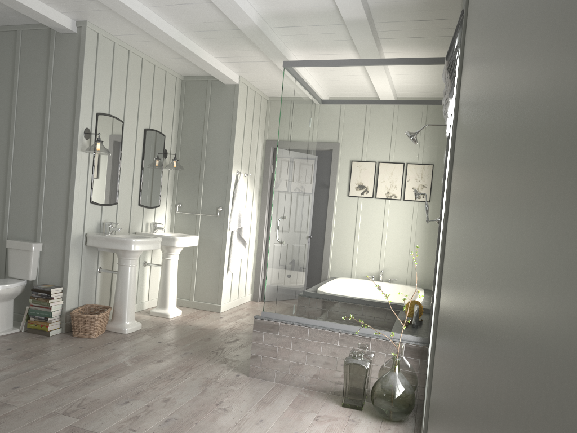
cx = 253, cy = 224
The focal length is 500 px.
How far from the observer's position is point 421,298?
11.0 feet

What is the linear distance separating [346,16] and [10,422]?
3.35m

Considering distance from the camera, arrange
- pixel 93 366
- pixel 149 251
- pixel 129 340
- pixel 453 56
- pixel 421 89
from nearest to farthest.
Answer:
1. pixel 453 56
2. pixel 421 89
3. pixel 93 366
4. pixel 129 340
5. pixel 149 251

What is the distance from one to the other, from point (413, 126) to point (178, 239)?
9.05 feet

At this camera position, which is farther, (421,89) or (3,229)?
(3,229)

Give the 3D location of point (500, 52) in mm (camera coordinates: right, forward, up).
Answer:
(213, 430, 148)

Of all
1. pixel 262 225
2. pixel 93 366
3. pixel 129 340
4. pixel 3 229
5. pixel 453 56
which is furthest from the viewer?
pixel 262 225

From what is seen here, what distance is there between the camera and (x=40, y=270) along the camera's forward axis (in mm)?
4577

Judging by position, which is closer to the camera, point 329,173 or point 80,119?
point 329,173

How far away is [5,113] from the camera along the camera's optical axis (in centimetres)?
472

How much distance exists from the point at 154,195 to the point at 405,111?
3179 mm

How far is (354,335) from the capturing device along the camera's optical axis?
3456 millimetres

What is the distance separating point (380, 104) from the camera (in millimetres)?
3436

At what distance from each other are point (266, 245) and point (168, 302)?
1866mm

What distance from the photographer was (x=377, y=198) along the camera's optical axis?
3443mm

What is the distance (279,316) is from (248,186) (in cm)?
293

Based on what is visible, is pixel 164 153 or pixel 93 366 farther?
pixel 164 153

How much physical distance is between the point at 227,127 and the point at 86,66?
186 centimetres

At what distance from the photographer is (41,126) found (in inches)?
180

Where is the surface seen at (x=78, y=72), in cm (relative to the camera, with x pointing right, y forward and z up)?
(-156, 443, 135)

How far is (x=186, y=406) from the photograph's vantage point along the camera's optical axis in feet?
10.1

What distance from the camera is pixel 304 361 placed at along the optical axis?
358 centimetres

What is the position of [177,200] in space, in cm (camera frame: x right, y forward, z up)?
(-93, 608, 29)
